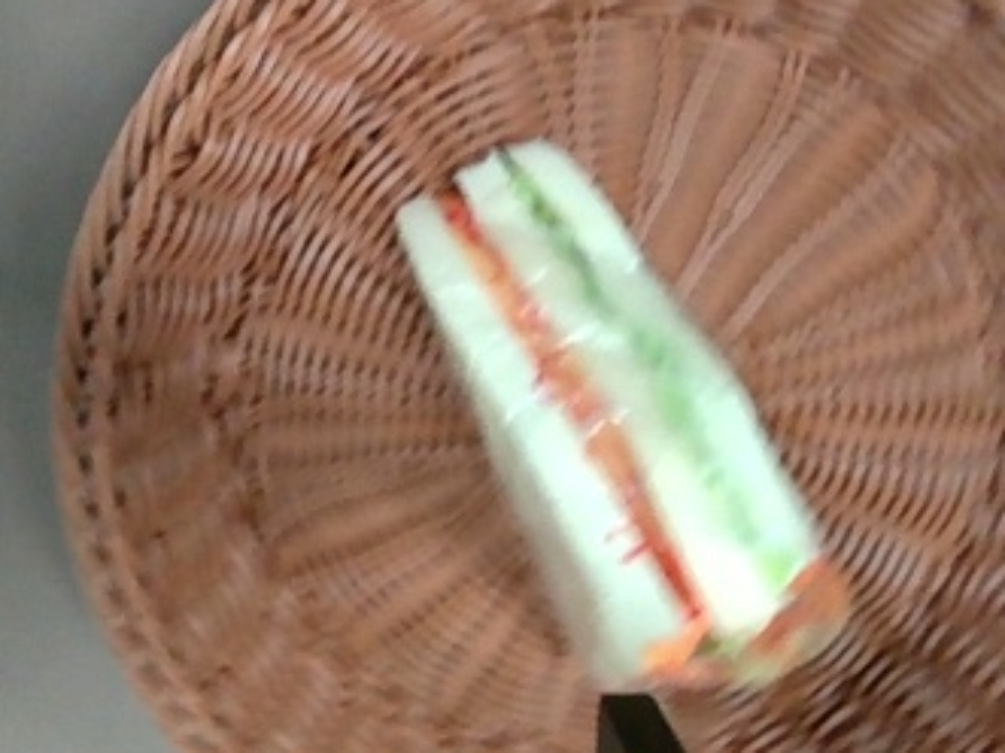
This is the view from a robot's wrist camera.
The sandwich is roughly 5.6 cm across.
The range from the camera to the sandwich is 24.1 cm.
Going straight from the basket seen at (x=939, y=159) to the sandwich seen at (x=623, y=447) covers 14.2 cm.
